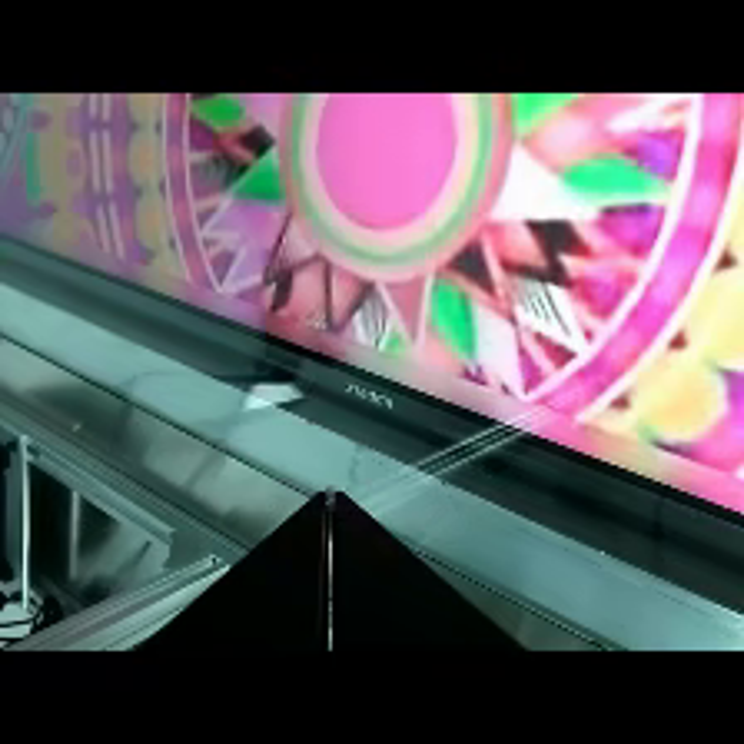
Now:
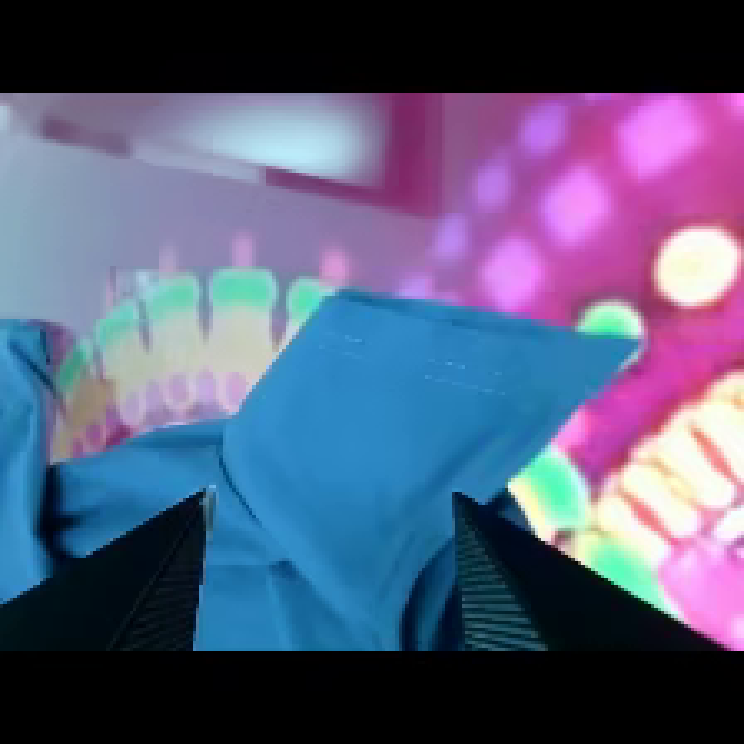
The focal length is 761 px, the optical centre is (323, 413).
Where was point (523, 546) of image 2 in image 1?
on the gripper
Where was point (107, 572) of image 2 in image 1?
on the gripper
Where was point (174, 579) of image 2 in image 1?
on the gripper
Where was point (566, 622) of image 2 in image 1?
on the gripper
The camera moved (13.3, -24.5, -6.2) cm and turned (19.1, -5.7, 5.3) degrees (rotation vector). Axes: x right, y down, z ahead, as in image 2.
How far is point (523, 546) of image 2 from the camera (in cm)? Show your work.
Match in image 1: it moves with the camera, so can't triangulate
Depth ≈ 16.1 cm
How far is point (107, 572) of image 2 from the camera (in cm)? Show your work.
Match in image 1: it moves with the camera, so can't triangulate
Depth ≈ 14.2 cm
